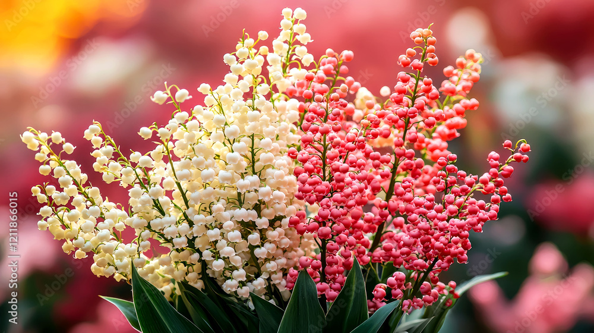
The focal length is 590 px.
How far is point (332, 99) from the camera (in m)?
0.371
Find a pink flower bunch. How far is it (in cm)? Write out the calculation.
Location: (391, 176)
Opposite edges: (381, 304), (414, 31)
Apparent span = √((414 − 381)² + (304 − 31)²) = 275 px
True span ≈ 17.6 cm
Depth = focal length × true span ÷ apparent span = 590 × 17.6 ÷ 275 = 37.8 cm
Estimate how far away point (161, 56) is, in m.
0.579
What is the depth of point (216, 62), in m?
0.587
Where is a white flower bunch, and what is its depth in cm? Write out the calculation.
Location: (195, 179)
Opposite edges: (76, 255), (311, 63)
Apparent span = √((311 − 76)² + (255 − 63)²) = 303 px
True span ≈ 18.9 cm
Depth = focal length × true span ÷ apparent span = 590 × 18.9 ÷ 303 = 36.8 cm
